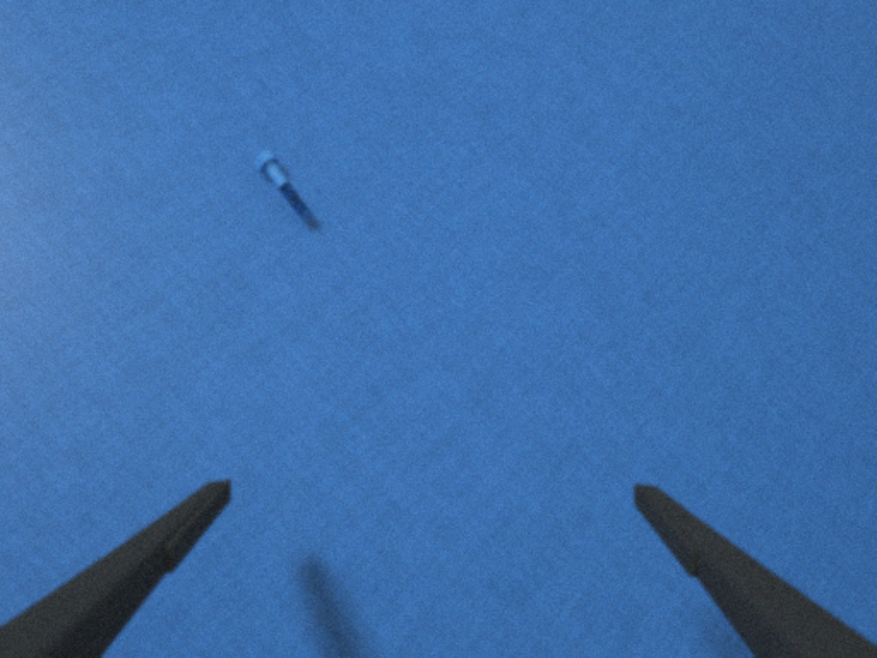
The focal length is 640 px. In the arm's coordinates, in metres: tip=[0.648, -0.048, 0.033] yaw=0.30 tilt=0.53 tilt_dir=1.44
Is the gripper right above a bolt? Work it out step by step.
Bolt: pixel (281, 182)
Going straight down, the gripper lands at: (402, 504)
Error right in the image ≈ -0.040 m
Error up in the image ≈ 0.093 m
Image right, in the arm's axes = (cos(yaw), sin(yaw)) = (cos(0.30), sin(0.30)) = (0.955, 0.296)
Image up, in the arm's axes = (-sin(yaw), cos(yaw)) = (-0.296, 0.955)
Move = error right × image right + error up × image up = -0.040 × (0.955, 0.296) + 0.093 × (-0.296, 0.955) = (-0.066, 0.077) m
Target = tip + move = (0.648, -0.048) + (-0.066, 0.077) = (0.582, 0.029) m
Distance to move = √((-0.066)² + 0.077²) = 0.101 m
Lined up (within 0.02 m)? 0.101 ≥ 0.02, so no
